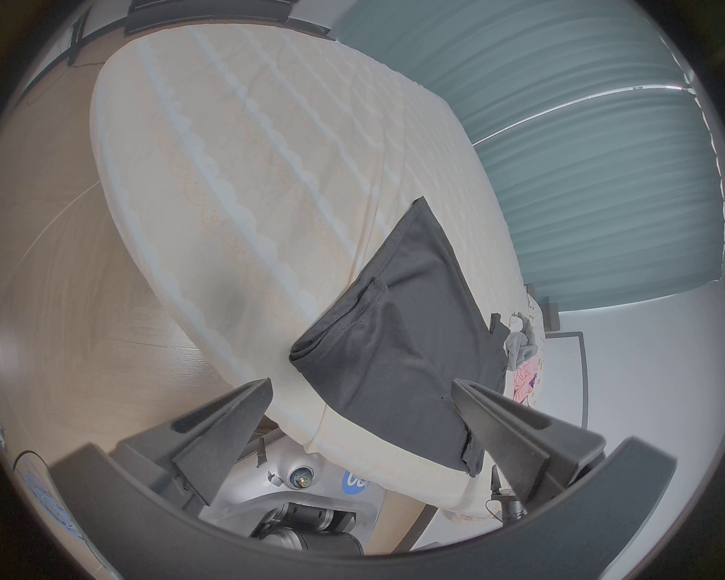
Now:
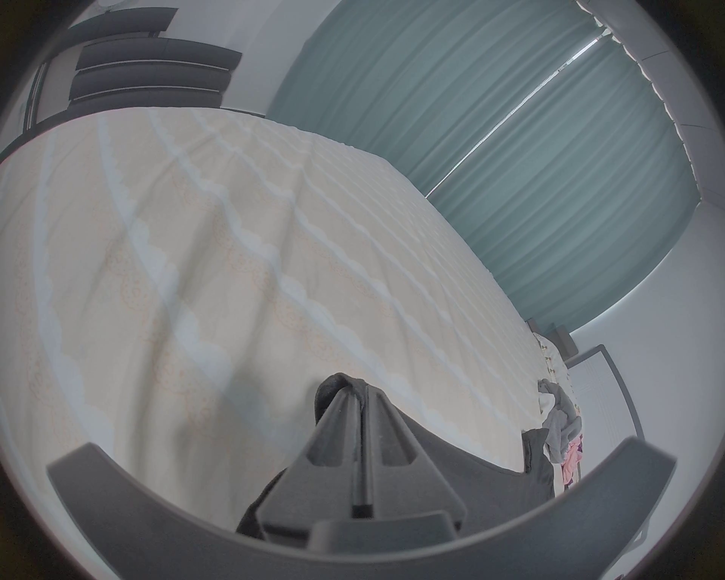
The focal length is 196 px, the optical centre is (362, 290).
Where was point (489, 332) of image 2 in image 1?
[487, 248]
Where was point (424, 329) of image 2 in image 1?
[451, 213]
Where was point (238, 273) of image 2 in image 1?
[394, 154]
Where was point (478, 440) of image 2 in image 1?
[466, 277]
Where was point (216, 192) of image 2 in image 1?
[377, 114]
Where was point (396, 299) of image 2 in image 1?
[442, 193]
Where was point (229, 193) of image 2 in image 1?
[381, 117]
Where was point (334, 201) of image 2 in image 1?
[418, 134]
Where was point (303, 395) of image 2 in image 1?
[414, 201]
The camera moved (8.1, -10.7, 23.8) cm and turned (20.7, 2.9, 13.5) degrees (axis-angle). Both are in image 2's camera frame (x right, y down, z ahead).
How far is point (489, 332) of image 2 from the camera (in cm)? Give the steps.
In image 1: (487, 248)
Lens distortion: too large to triangulate
Depth ≈ 39.4 cm
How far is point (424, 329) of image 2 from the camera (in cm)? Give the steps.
In image 1: (451, 213)
Lens distortion: too large to triangulate
Depth ≈ 22.6 cm
